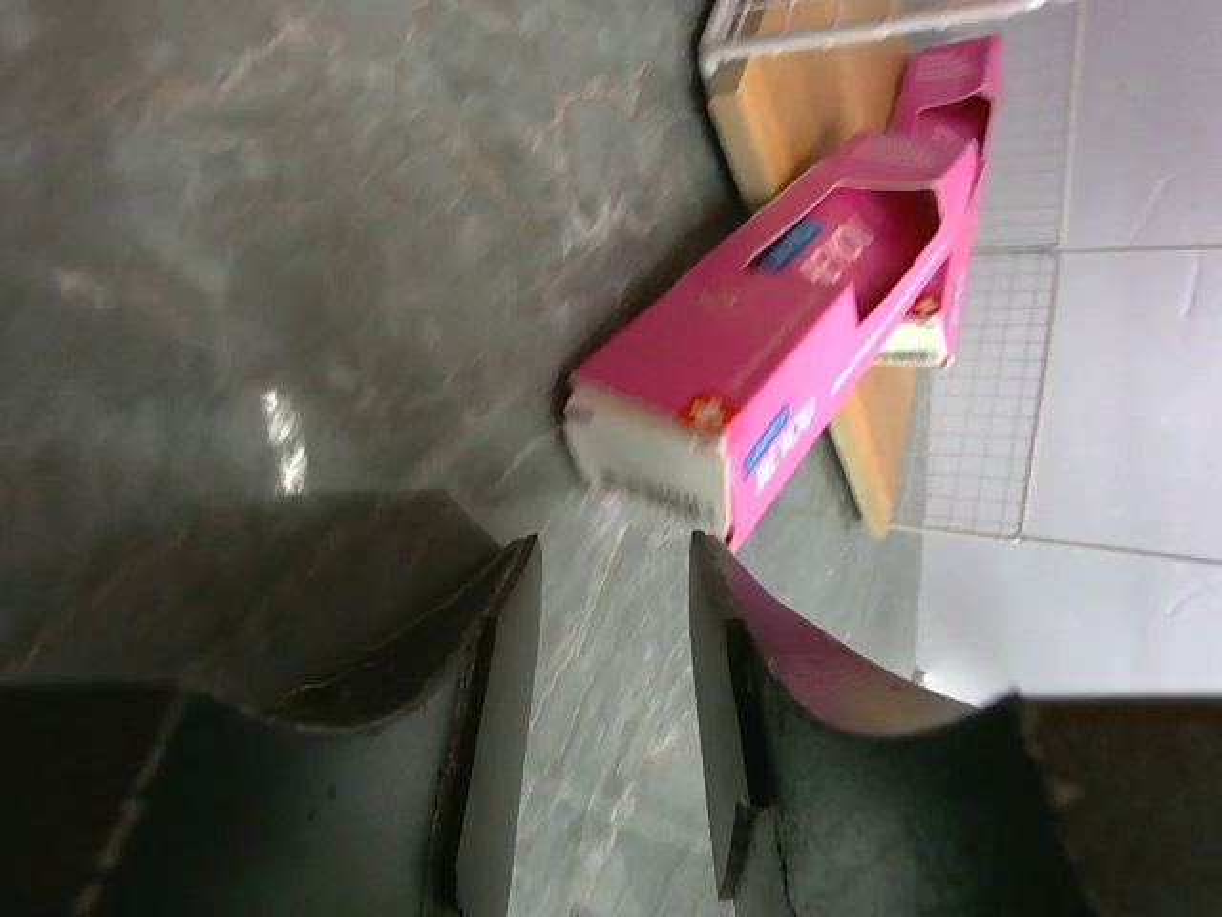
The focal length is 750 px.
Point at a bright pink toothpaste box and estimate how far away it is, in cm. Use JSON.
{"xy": [697, 409], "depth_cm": 14.1}
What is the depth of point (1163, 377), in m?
0.533
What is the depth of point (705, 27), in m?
0.196
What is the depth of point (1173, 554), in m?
0.559
